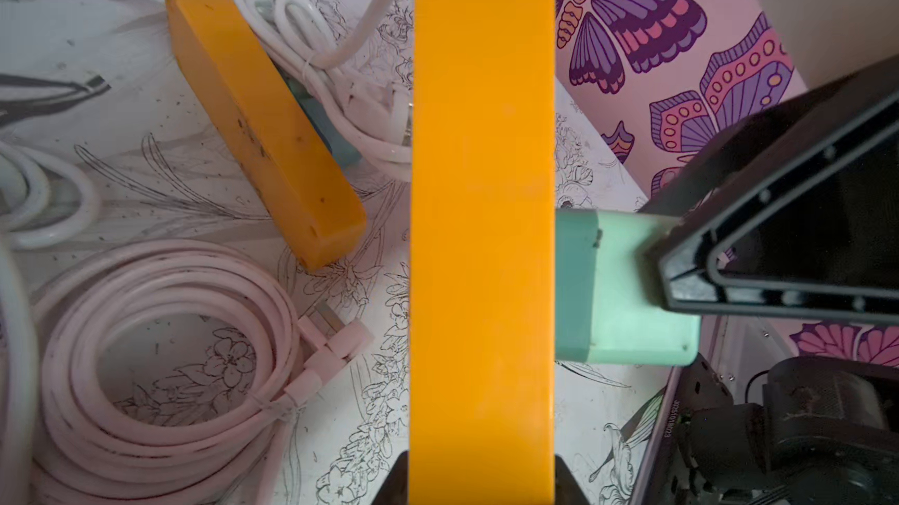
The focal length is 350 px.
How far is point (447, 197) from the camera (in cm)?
6.9
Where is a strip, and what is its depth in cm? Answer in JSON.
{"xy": [481, 239], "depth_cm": 6.9}
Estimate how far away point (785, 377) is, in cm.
26.9
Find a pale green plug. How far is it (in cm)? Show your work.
Pixel: (611, 288)
Edges: (626, 363), (629, 212)
Size in the image = sqrt((629 - 626)^2 + (363 - 212)^2) = 151 px
Actual size: about 3.7 cm
Depth = focal length * actual size / size in the image = 350 * 3.7 / 151 = 8.6 cm
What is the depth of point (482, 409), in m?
0.068
